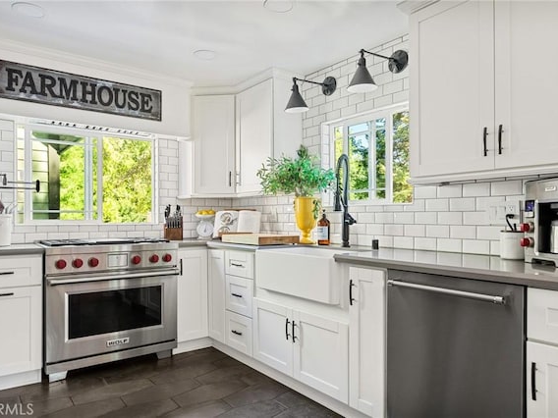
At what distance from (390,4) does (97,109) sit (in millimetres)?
2306

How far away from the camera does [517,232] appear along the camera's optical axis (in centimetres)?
204

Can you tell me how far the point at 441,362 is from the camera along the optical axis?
1.81 meters

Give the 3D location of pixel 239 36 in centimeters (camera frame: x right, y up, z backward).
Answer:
(-28, 119, -284)

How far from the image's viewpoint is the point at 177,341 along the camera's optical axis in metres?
3.33

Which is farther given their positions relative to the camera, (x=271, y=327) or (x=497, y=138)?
(x=271, y=327)

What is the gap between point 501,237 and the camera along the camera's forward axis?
2082 mm

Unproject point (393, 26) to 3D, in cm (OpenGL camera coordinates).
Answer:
(74, 119, -268)

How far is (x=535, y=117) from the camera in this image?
1811mm

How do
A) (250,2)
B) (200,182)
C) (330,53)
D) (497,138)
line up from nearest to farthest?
1. (497,138)
2. (250,2)
3. (330,53)
4. (200,182)

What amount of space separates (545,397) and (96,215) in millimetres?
3449

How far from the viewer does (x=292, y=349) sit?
2.59 m

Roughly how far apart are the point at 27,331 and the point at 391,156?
9.15 feet

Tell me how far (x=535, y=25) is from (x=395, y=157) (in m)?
1.31

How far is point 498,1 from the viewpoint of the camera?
194cm

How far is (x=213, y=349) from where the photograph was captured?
138 inches

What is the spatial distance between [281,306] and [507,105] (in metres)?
1.71

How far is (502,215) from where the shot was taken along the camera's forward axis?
2272 millimetres

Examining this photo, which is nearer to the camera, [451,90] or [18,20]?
[451,90]

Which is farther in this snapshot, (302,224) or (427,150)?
(302,224)

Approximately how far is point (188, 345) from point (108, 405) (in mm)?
1033

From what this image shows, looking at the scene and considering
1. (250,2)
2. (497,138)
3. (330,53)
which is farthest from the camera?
(330,53)

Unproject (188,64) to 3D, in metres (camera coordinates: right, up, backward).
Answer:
(-0.74, 1.18, -3.34)
